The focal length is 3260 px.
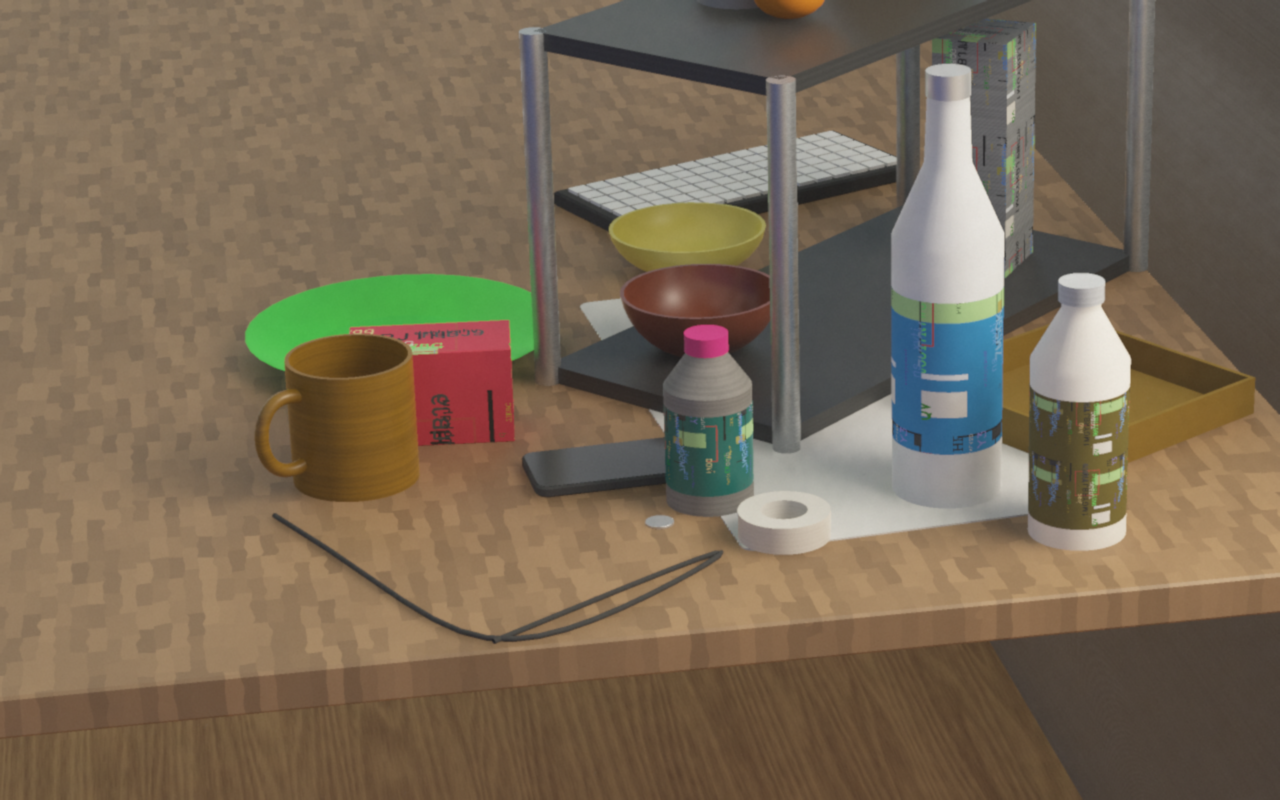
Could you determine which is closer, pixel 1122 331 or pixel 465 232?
pixel 1122 331

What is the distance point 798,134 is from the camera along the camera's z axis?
10.027ft

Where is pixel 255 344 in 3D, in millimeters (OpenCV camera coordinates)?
(-298, -43, 2526)

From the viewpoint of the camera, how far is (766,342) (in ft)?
8.227

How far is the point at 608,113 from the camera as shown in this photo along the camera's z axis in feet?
10.298

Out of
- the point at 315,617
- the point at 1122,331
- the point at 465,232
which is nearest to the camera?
the point at 315,617

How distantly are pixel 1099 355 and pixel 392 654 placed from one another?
0.499 m

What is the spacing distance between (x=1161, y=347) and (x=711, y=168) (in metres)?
0.606

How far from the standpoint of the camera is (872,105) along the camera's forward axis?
10.289 feet

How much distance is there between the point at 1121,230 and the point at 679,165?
26.18 inches

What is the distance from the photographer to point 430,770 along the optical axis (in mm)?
3867

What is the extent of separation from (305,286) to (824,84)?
715 millimetres

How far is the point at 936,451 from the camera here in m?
2.223

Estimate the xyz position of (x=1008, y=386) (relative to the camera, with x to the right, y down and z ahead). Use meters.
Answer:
(0.276, -0.010, 2.436)

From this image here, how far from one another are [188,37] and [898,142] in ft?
3.197

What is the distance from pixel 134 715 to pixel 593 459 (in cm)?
42.8

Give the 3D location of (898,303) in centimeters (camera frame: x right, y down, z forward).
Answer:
(17.5, -6.5, 220.5)

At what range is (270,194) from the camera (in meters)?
2.937

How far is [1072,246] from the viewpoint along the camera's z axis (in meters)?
2.693

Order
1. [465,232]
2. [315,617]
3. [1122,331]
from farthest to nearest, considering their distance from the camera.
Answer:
[465,232], [1122,331], [315,617]

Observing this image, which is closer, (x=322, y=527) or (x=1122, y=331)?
(x=322, y=527)

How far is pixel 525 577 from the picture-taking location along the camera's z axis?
2157mm
